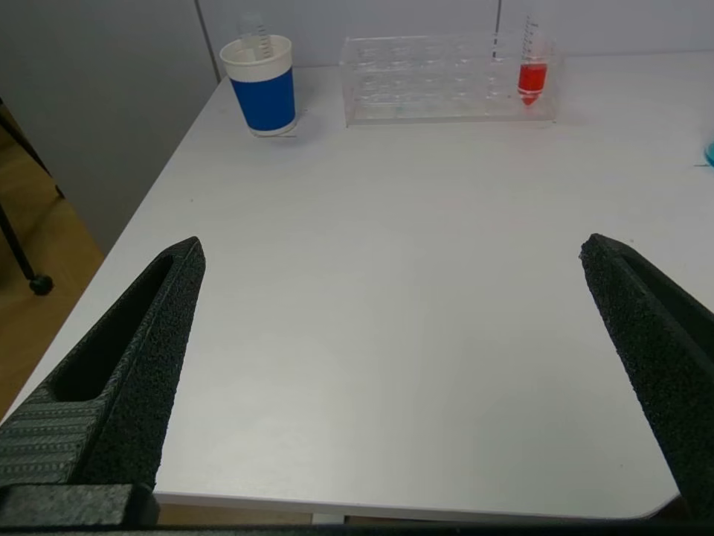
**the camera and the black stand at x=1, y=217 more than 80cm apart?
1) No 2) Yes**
2

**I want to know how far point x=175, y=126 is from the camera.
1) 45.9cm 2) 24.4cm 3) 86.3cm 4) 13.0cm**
3

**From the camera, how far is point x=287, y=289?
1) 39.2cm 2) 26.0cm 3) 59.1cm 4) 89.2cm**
1

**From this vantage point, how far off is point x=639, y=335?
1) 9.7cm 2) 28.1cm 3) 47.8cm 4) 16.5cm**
1

